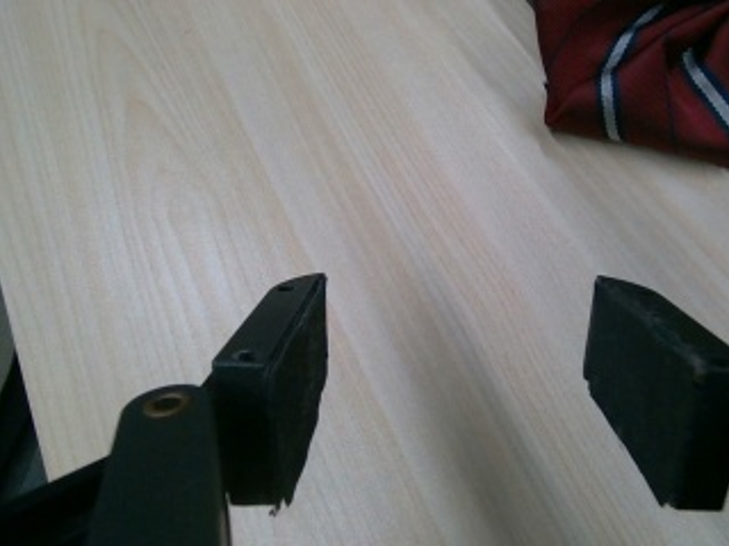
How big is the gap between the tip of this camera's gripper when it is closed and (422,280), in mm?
55

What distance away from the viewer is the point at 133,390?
17.2cm

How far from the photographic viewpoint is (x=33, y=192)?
0.203 metres

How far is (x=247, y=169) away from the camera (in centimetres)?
19.0

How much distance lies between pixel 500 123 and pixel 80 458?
0.598 feet

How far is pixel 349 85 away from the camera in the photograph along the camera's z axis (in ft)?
0.632

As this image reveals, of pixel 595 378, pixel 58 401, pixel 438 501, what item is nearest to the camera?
pixel 595 378

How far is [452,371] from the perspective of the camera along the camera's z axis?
0.155 meters

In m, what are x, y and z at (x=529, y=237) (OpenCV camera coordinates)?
(0.056, -0.012, 0.164)

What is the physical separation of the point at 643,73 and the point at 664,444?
0.125 meters

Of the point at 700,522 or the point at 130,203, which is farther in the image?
the point at 130,203

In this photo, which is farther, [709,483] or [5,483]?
[5,483]

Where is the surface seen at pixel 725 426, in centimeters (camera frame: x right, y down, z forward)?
(5.1, 2.2, 6.5)

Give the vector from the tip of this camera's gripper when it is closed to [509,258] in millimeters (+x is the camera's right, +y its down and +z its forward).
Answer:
(30, -14, 52)

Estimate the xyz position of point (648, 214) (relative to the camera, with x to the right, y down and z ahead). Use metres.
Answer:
(0.096, -0.020, 0.159)

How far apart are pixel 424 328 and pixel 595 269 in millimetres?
60

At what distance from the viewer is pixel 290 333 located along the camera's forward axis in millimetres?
81

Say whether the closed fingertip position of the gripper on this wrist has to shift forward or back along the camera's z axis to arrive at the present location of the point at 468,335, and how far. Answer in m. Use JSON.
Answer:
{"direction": "forward", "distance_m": 0.047}

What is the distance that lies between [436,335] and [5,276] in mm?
160

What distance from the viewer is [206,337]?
6.81 inches

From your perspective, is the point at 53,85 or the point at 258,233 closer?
the point at 258,233

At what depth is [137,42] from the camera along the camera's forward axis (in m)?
0.218

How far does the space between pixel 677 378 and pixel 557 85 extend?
0.123 m

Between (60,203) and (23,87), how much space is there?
62 mm

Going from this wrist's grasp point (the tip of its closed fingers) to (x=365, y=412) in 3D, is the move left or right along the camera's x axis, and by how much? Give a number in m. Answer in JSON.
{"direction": "left", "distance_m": 0.018}

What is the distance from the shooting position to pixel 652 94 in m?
0.150

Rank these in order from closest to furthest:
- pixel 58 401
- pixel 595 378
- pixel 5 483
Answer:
pixel 595 378 → pixel 58 401 → pixel 5 483
